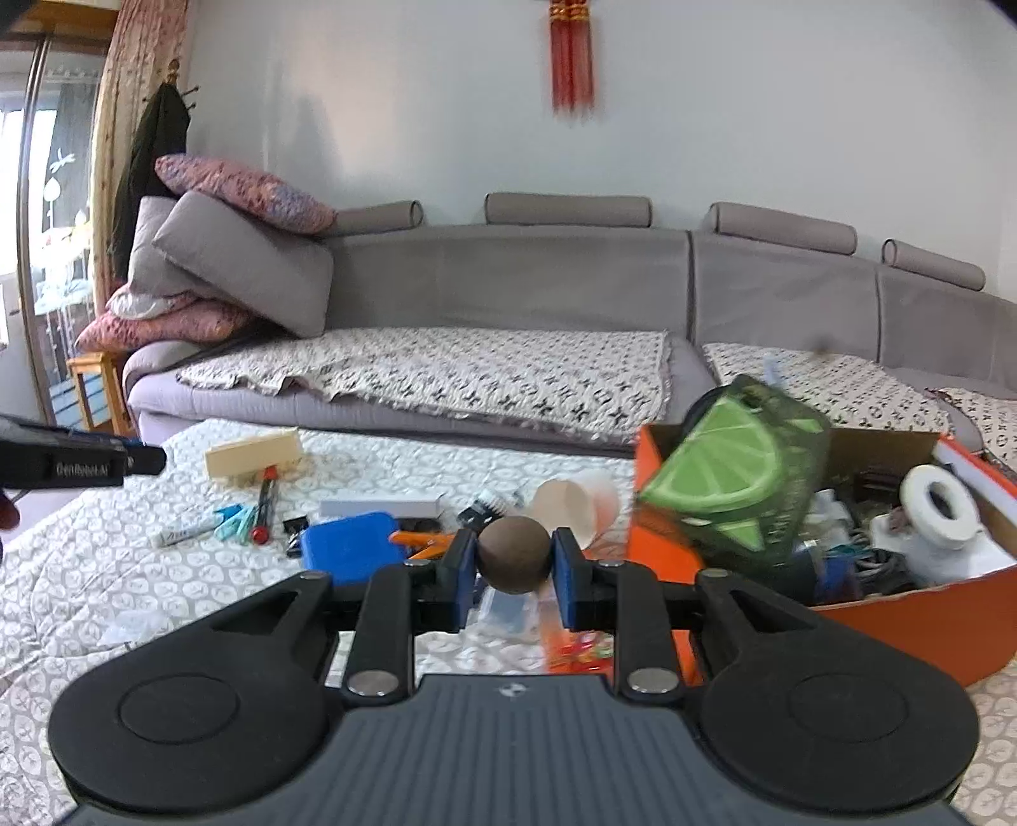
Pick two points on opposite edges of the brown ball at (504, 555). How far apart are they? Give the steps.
True size ≈ 1.6 cm
Endpoints: (477, 555), (550, 555)
Size in the image = 550 - 477 = 73 px
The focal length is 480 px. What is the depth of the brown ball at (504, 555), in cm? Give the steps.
Depth = focal length × true size / size in the image = 480 × 1.6 / 73 = 10.5 cm
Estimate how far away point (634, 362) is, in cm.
79.4
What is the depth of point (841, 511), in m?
0.215
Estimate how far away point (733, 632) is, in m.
0.063
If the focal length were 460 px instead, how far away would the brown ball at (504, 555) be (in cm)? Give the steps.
Depth = focal length × true size / size in the image = 460 × 1.6 / 73 = 10.1 cm
